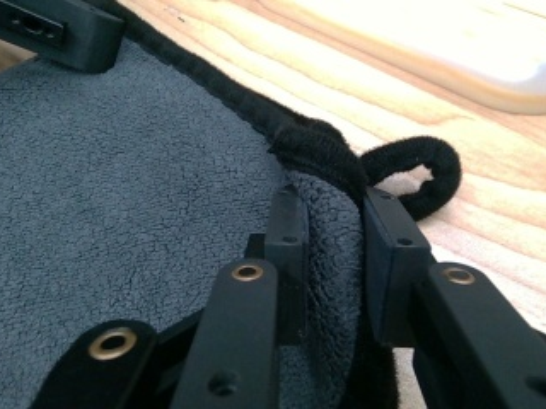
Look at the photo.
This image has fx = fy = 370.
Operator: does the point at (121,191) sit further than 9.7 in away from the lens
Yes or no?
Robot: No
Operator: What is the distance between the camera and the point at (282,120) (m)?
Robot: 0.11 m
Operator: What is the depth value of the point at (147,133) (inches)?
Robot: 5 in
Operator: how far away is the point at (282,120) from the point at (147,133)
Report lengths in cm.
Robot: 4 cm
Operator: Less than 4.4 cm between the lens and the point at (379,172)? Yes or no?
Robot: No
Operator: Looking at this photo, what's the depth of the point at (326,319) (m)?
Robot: 0.08 m
